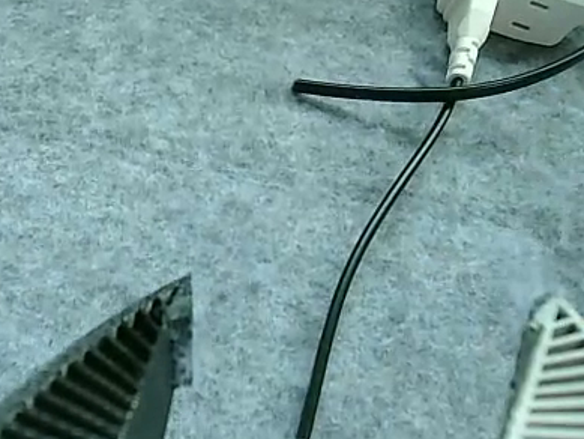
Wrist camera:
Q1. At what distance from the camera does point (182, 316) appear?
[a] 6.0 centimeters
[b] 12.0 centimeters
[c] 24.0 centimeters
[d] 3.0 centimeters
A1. b

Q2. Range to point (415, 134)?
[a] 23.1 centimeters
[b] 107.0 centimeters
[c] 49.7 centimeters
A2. a

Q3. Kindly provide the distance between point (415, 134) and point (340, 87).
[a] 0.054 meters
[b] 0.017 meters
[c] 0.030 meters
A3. c

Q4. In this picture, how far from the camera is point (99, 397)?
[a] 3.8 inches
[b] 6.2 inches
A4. a

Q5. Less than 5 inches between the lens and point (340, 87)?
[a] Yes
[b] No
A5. b

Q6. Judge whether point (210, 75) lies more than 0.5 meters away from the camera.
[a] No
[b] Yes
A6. a

